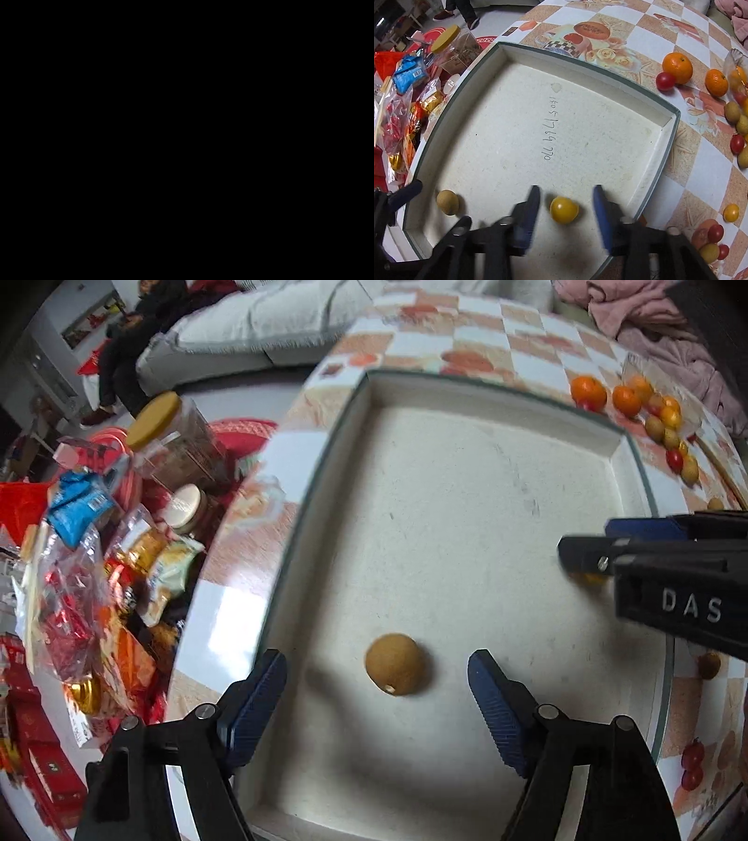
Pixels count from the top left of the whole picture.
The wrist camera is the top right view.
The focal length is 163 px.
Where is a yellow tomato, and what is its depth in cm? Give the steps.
Location: (564, 210)
Edge pixels: (550, 203), (576, 218)
Size in pixels = √((576 - 550)² + (218 - 203)²) = 30 px
True size ≈ 2.3 cm
Distance = focal length · true size / size in pixels = 163 · 2.3 / 30 = 12.5 cm
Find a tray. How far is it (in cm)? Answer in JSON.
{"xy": [670, 127], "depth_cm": 11.6}
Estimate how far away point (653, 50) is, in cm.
16.3
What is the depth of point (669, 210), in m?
0.123
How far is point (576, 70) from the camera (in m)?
0.143
